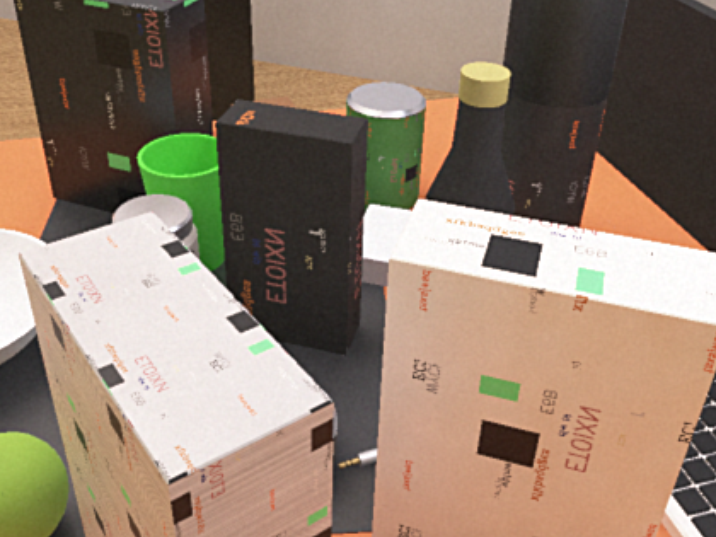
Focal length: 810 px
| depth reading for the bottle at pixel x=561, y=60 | 60.9 cm |
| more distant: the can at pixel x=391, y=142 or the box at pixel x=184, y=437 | the can |
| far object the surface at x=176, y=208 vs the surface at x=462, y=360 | the surface at x=176, y=208 |
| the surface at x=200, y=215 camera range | 65.7 cm |
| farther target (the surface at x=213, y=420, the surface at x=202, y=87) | the surface at x=202, y=87 |
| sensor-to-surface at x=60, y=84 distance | 70.7 cm |
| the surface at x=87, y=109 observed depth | 71.2 cm |
